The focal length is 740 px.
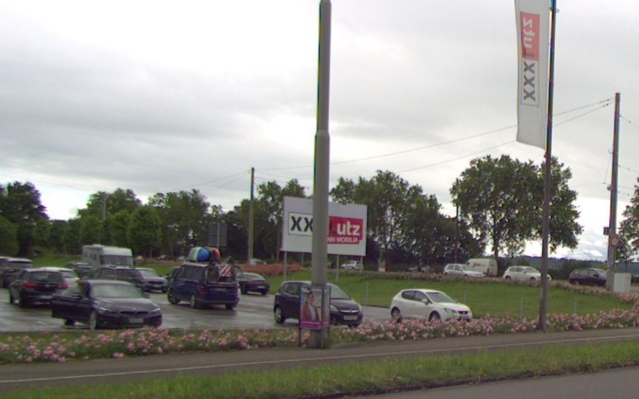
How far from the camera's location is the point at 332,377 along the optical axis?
10.8 metres

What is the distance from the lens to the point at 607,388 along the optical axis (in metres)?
10.6

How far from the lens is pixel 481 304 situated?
4138 cm

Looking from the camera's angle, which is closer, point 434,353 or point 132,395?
point 132,395

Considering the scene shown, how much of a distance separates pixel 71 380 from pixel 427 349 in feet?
23.1

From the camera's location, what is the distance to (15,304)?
1224 inches

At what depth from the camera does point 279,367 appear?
37.0 feet

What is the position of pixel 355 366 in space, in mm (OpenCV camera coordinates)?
(559, 2486, 11351)

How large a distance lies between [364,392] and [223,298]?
24135 mm

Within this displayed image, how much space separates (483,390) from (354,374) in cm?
195

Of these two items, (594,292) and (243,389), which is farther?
(594,292)

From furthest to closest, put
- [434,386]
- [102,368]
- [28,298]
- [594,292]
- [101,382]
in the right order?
[594,292], [28,298], [102,368], [434,386], [101,382]

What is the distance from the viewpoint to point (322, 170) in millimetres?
15852

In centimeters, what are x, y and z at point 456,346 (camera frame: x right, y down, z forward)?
(300, 309, 1589)

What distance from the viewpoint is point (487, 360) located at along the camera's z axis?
12.6m

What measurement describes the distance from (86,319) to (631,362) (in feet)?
49.8

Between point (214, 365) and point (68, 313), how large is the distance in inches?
425

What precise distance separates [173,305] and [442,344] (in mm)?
20801

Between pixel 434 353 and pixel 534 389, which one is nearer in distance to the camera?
pixel 534 389

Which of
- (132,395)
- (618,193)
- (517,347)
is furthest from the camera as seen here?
(618,193)

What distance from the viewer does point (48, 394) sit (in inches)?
361

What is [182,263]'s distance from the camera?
36400 mm

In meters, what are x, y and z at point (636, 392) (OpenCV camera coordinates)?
(4.63, 2.70, 10.10)
